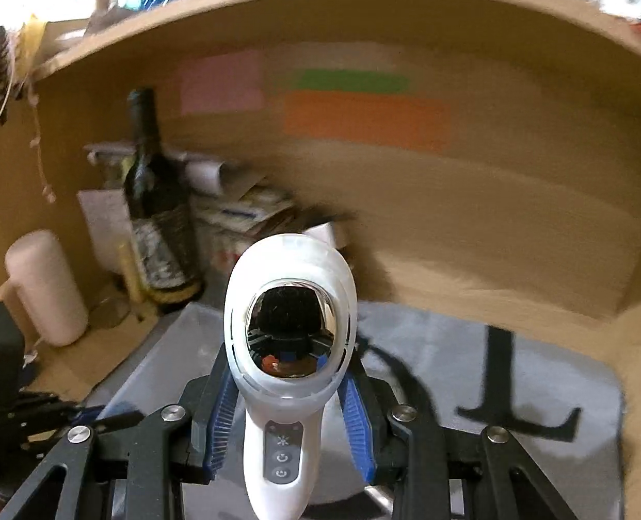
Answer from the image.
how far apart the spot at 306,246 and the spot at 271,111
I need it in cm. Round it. 35 centimetres
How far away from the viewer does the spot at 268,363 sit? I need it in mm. 93 millimetres
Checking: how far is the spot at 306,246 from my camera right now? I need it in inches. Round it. 4 inches
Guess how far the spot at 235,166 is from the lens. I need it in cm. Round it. 44 centimetres
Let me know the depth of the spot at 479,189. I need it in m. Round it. 0.34 metres
